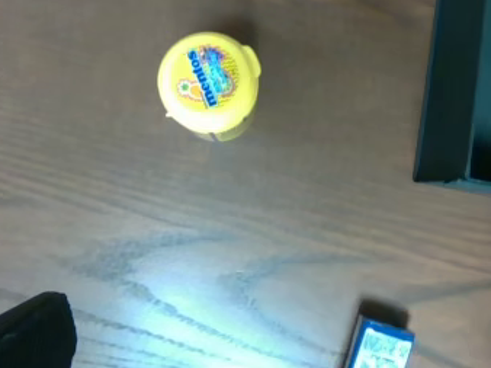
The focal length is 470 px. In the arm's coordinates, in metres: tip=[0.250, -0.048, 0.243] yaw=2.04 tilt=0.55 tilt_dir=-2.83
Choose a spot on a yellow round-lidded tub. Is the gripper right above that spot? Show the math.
Yellow round-lidded tub: at (209, 67)
Going straight down, the gripper lands at: (250, 229)
Gap right in the picture ≈ -0.026 m
Gap up in the picture ≈ 0.095 m
Picture right, in the arm's axes = (cos(yaw), sin(yaw)) = (cos(2.04), sin(2.04)) = (-0.452, 0.892)
Picture up, in the arm's axes = (-sin(yaw), cos(yaw)) = (-0.892, -0.452)
Move = gap right × picture right + gap up × picture up = -0.026 × (-0.452, 0.892) + 0.095 × (-0.892, -0.452) = (-0.073, -0.066) m
Target = tip + move = (0.250, -0.048) + (-0.073, -0.066) = (0.177, -0.114) m
Length of the move = √((-0.073)² + (-0.066)²) = 0.098 m
Lined up (within 0.02 m)? 0.098 ≥ 0.02, so no
